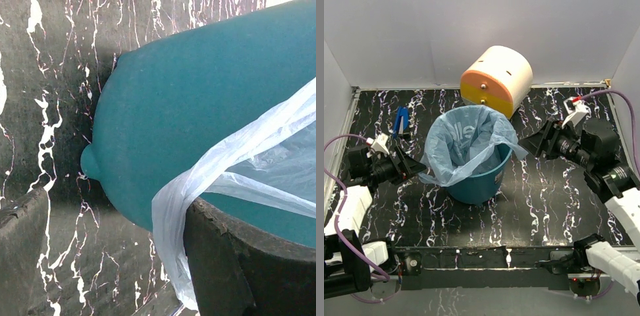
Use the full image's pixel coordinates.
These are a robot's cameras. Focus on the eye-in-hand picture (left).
To be in line with the bag at (238, 158), the fingertips should slide 6 cm to the right.
The side offset from the fingertips to the bin at (185, 105) works out to 5 cm to the right.
In this image, the depth of the bin at (185, 105) is roughly 19 cm.
